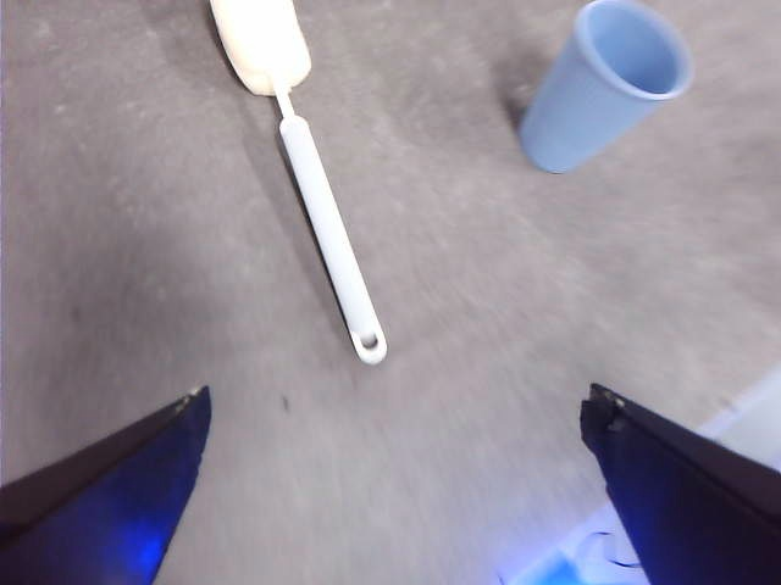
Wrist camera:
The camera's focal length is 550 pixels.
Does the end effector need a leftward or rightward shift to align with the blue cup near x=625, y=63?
Right
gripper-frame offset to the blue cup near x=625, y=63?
15.6 centimeters to the right, 8.6 centimeters up and 30.3 centimeters forward
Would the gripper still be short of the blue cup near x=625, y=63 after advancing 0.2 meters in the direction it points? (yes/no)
Yes
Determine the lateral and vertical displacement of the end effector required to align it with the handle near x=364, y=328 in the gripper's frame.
2.2 centimeters to the left and 6.8 centimeters down
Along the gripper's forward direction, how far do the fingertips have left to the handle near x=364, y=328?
Roughly 19.6 centimeters
